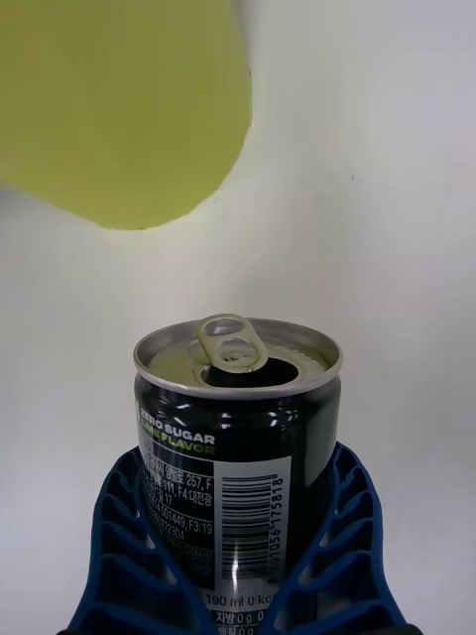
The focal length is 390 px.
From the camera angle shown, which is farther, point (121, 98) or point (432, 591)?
point (432, 591)

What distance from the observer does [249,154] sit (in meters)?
0.253

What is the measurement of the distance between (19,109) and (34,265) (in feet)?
0.578

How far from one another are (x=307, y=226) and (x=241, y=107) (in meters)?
0.080

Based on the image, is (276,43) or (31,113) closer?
(31,113)

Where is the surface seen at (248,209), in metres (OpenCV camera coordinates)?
(0.009, -0.070, 0.247)

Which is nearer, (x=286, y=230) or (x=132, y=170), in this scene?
(x=132, y=170)

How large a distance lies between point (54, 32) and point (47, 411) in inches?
8.84

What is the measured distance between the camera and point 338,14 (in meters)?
0.251

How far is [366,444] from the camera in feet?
0.677

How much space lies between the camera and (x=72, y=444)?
0.256 metres

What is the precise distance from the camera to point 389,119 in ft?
0.757

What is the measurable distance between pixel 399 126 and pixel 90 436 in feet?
0.889

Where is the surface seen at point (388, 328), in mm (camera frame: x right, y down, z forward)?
(84, 5, 213)

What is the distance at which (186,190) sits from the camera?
230 mm

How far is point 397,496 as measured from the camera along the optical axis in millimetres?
198

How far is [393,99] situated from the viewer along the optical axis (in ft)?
0.760

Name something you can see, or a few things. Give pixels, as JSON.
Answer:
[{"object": "can", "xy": [236, 436]}]
